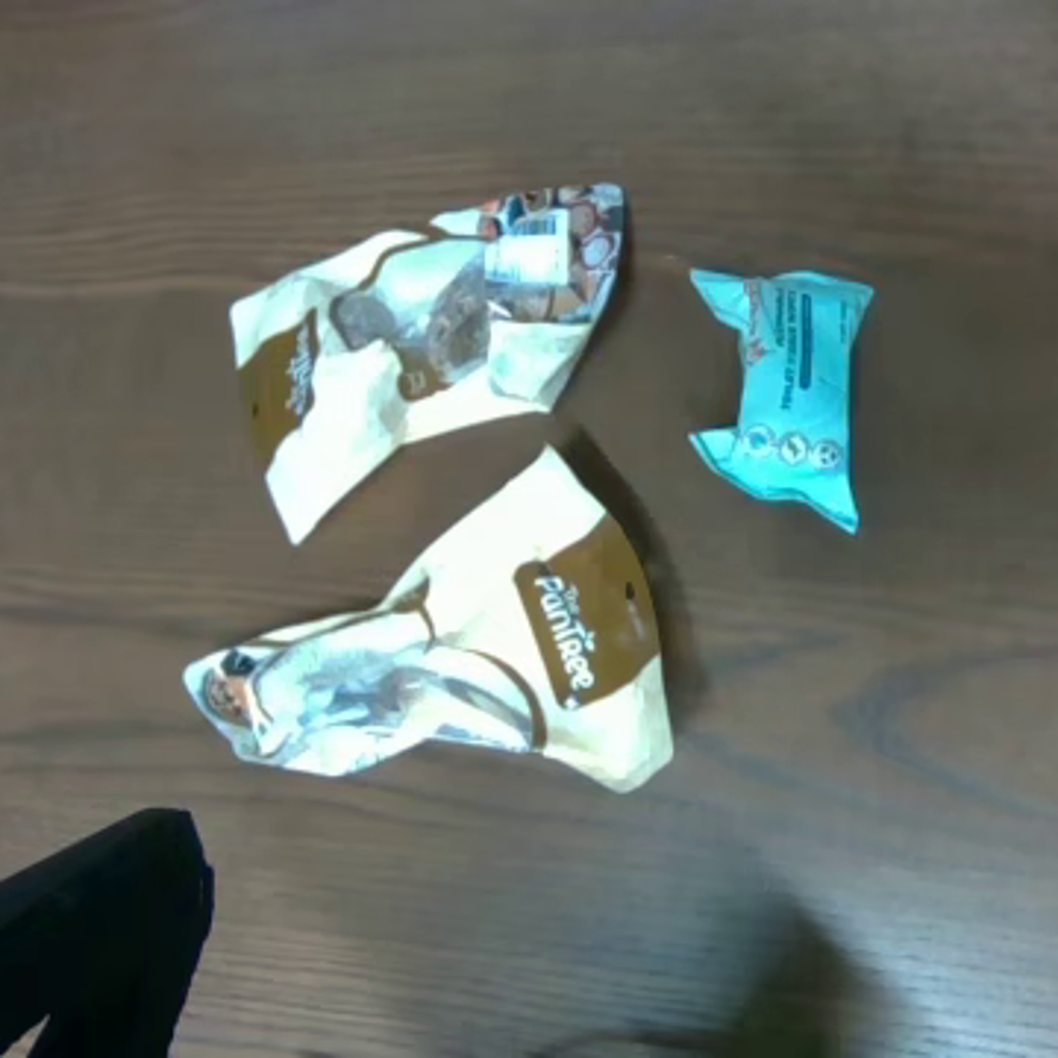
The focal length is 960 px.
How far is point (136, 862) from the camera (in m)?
0.089
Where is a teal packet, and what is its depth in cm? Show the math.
Location: (783, 454)
Edge pixels: (768, 502), (782, 279)
Apparent span = √((782 − 768)² + (502 − 279)²) = 223 px
Actual span ≈ 10.2 cm
Distance = focal length × actual span ÷ apparent span = 960 × 10.2 ÷ 223 = 43.9 cm
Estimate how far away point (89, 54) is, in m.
0.602
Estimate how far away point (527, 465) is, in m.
0.473
